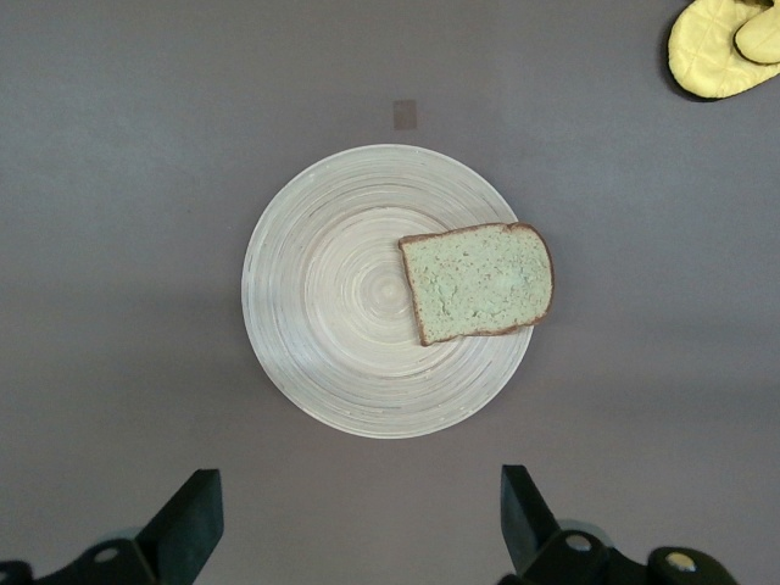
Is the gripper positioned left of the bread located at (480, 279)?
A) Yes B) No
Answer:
A
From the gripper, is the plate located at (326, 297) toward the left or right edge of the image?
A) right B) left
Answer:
B
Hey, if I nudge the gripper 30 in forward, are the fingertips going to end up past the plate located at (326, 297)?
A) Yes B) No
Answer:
A
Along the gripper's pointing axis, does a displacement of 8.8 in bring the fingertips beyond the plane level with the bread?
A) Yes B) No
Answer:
B
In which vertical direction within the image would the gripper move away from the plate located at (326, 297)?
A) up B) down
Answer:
B
